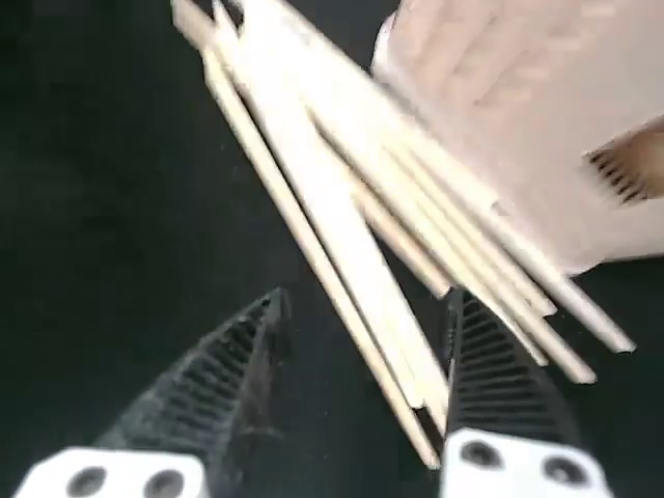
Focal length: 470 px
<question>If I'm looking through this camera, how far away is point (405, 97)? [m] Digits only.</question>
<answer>0.212</answer>
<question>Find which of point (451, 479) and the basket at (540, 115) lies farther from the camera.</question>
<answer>basket at (540, 115)</answer>
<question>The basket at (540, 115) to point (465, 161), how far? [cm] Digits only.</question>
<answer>5.3</answer>
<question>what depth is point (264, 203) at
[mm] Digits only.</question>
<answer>203</answer>
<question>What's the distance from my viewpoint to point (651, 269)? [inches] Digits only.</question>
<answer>8.6</answer>
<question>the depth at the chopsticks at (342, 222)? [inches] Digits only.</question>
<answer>8.0</answer>
